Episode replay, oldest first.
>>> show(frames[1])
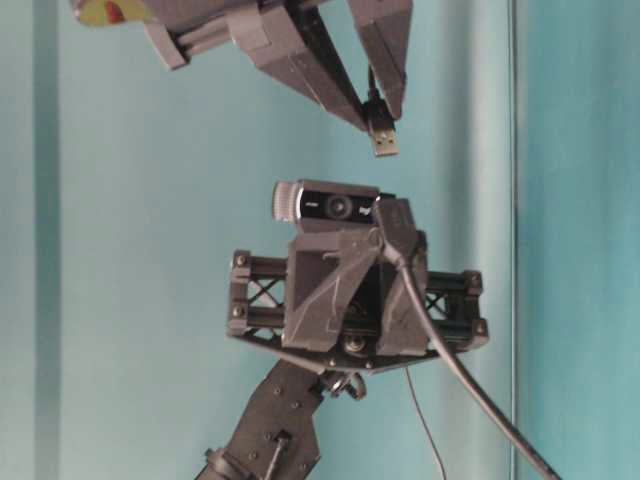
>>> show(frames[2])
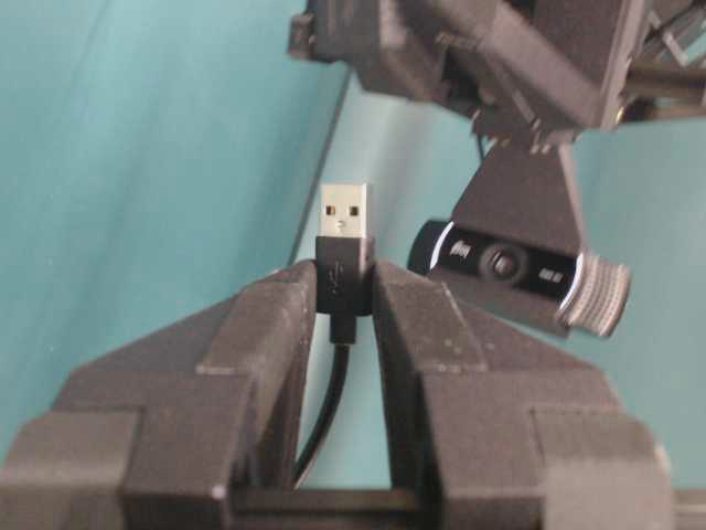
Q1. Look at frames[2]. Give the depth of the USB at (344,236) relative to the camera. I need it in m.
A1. about 0.161 meters

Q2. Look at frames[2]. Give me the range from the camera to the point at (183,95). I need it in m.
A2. about 0.375 meters

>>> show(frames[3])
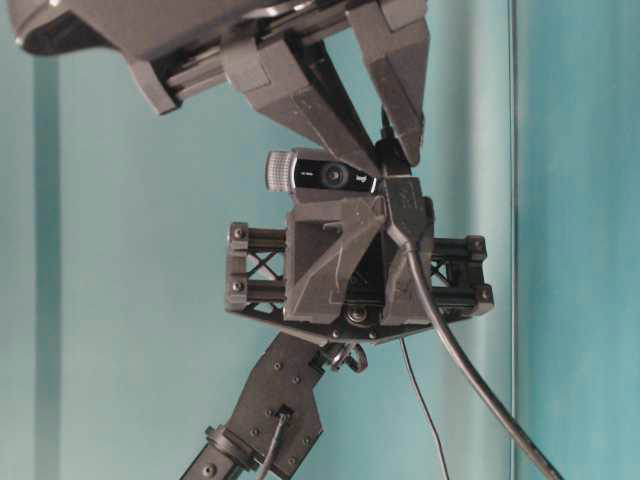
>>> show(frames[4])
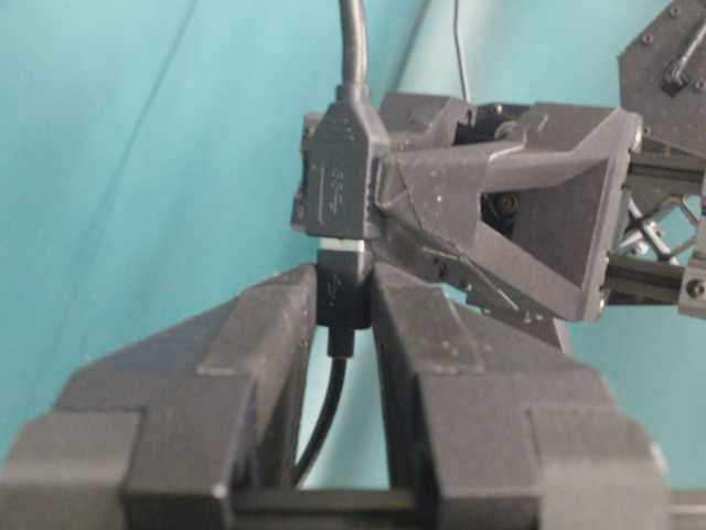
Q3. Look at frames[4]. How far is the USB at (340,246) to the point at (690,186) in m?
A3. about 0.083 meters

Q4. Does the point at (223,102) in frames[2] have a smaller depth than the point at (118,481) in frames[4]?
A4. no

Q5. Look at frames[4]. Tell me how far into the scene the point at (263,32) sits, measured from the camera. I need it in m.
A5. about 0.395 meters

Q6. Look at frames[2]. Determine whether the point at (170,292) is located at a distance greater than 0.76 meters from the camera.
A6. no

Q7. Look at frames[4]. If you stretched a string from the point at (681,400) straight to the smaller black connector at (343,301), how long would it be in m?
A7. about 0.561 meters

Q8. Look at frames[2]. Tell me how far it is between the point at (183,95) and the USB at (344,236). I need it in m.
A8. about 0.246 meters

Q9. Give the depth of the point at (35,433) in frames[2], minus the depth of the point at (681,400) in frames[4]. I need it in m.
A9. -0.544 meters

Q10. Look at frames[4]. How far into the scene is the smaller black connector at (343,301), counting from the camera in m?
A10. about 0.152 meters

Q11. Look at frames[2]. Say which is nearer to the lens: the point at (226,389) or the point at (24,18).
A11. the point at (226,389)

